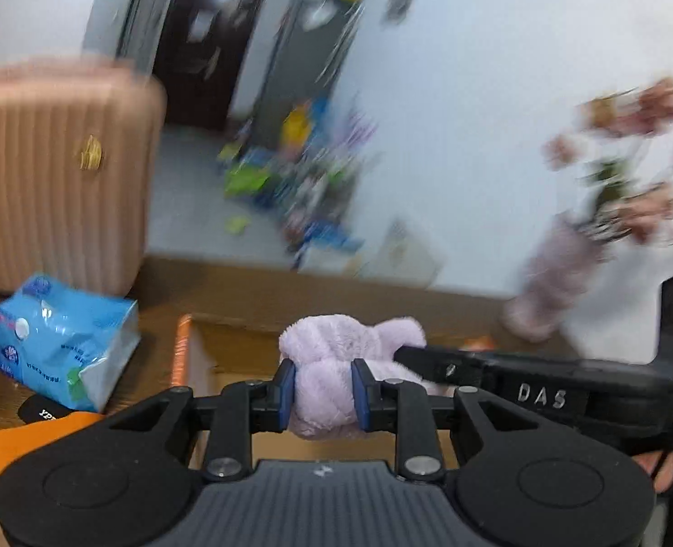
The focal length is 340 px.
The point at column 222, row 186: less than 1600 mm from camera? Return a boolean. False
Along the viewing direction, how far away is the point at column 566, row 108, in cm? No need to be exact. 72 cm.
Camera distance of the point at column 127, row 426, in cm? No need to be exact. 7 cm.
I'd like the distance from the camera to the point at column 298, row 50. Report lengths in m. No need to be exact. 2.30 m.
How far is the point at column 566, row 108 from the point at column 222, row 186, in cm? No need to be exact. 262 cm.
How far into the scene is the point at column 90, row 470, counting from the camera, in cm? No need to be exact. 4 cm.
